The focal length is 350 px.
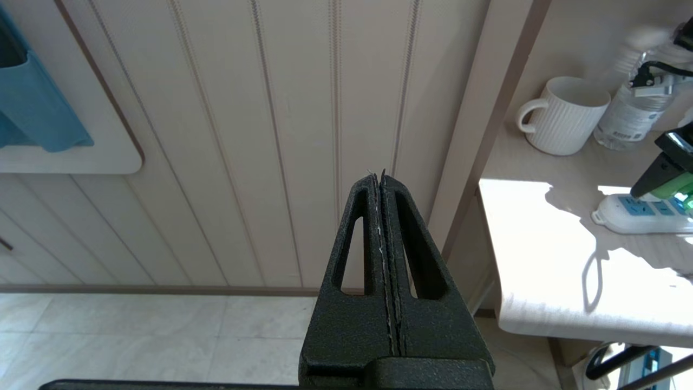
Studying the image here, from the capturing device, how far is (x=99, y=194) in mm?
801

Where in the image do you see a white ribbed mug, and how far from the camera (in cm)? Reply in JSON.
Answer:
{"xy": [562, 116], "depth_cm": 50.5}

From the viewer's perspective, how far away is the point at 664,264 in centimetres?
42.4

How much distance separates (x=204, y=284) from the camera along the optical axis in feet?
3.55

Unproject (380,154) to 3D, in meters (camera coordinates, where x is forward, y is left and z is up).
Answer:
(0.708, -0.067, 0.091)

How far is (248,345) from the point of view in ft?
3.35

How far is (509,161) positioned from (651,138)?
0.26 meters

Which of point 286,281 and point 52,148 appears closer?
point 52,148

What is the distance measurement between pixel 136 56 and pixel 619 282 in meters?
0.74

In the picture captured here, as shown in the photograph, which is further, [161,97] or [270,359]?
[270,359]

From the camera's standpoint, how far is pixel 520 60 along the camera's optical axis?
1.237 ft

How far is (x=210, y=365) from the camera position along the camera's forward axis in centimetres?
98.2

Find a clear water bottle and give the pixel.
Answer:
(628, 116)

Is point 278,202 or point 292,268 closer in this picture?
point 278,202

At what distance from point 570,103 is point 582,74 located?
0.09 meters

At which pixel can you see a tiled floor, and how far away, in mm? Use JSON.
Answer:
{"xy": [135, 336], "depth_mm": 1036}

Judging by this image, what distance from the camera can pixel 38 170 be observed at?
0.73 m

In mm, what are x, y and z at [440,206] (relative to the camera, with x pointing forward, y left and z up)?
(718, -189, -15)

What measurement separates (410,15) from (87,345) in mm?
1211

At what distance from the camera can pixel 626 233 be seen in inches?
17.83
